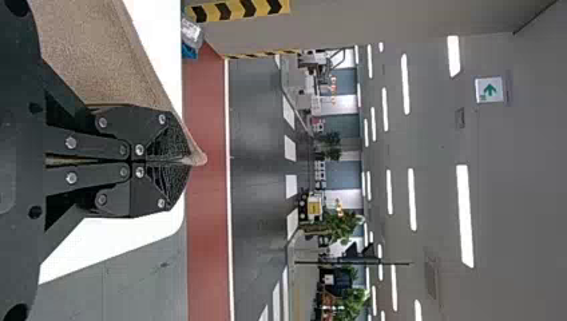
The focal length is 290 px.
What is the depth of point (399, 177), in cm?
710.8
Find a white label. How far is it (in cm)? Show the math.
Pixel: (488, 86)
Edges: (477, 91), (503, 89)
Size in pixels = sqrt((503 - 477)^2 + (91 - 89)^2) = 26 px
Actual size: about 22.5 cm
Distance from the camera = focal length * actual size / size in pixels = 290 * 22.5 / 26 = 251.0 cm
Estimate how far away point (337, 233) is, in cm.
862.1
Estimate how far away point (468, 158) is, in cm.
346.8
